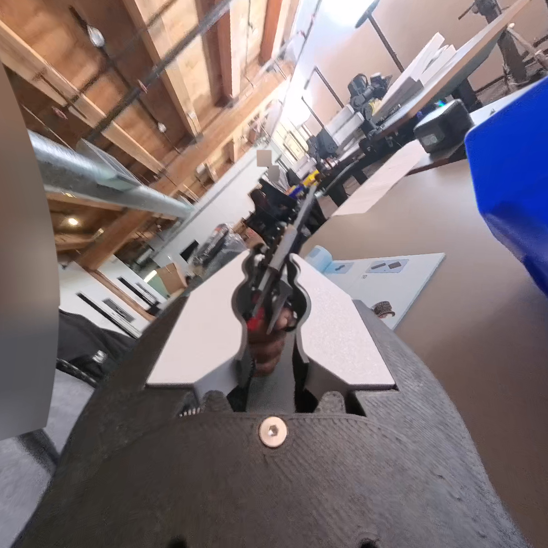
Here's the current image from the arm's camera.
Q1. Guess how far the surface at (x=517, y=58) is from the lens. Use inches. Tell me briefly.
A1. Along the camera's viewing axis, the surface at (x=517, y=58) is 79.4 in out.

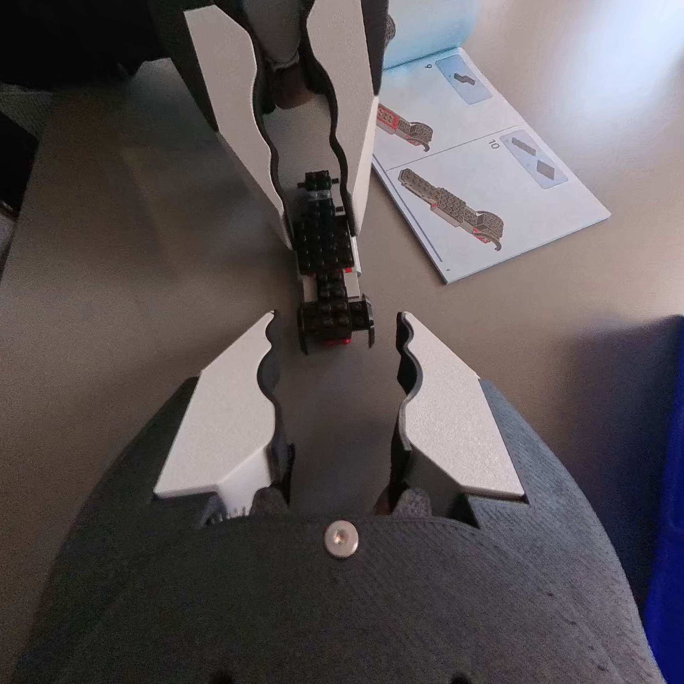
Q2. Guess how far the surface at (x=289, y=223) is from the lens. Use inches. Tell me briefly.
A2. Along the camera's viewing axis, the surface at (x=289, y=223) is 6.3 in out.

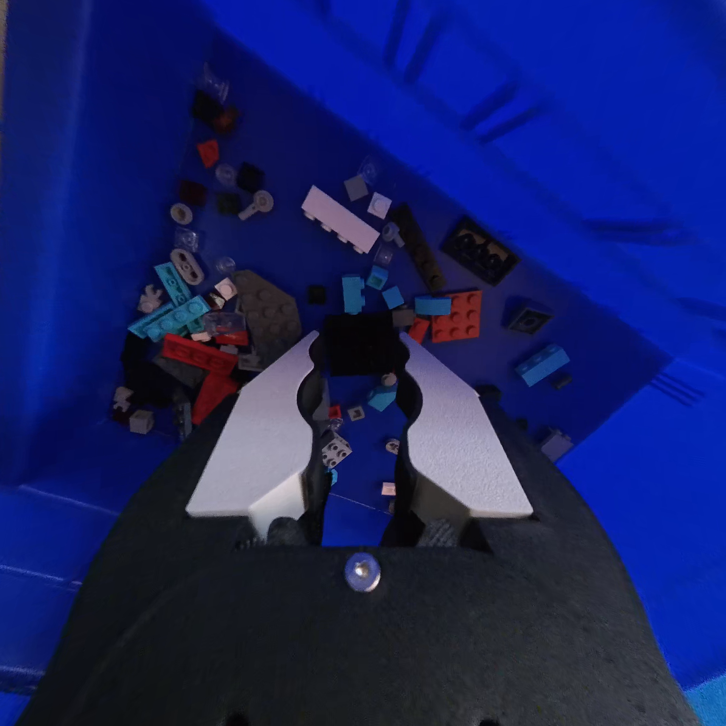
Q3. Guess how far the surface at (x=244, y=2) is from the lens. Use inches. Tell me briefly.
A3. Along the camera's viewing axis, the surface at (x=244, y=2) is 3.2 in out.

